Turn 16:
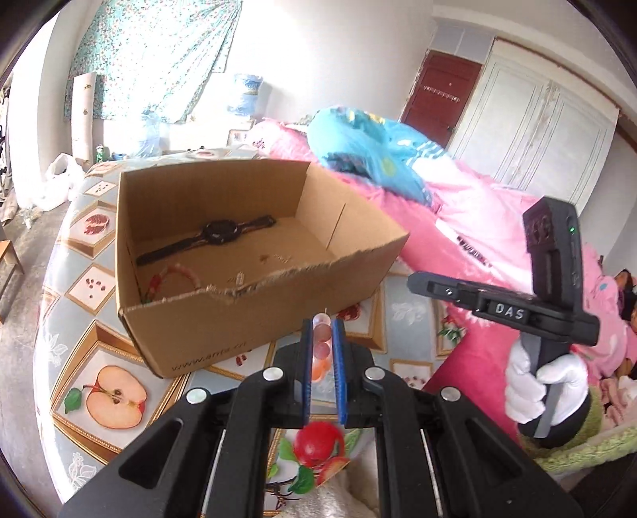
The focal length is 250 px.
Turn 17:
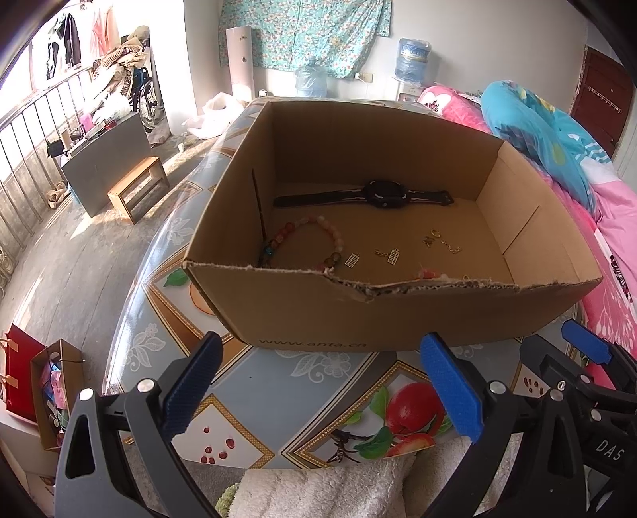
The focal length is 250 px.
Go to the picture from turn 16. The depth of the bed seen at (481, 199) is 52.0 cm.
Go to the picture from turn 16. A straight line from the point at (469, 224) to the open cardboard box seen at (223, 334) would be 61.5 cm long.
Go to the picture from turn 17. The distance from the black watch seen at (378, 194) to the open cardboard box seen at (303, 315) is 20.4 cm.
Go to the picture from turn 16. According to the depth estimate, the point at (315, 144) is 60.2 cm from the camera.
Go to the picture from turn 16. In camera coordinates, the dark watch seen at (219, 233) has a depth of 32.9 cm.
